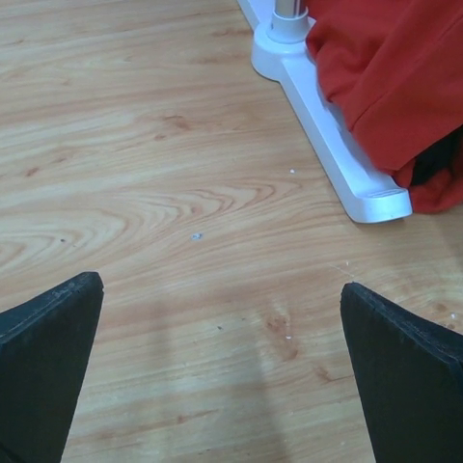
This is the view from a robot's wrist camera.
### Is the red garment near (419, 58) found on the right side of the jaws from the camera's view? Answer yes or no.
Yes.

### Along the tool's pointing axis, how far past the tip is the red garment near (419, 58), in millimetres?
About 99 mm, forward only.

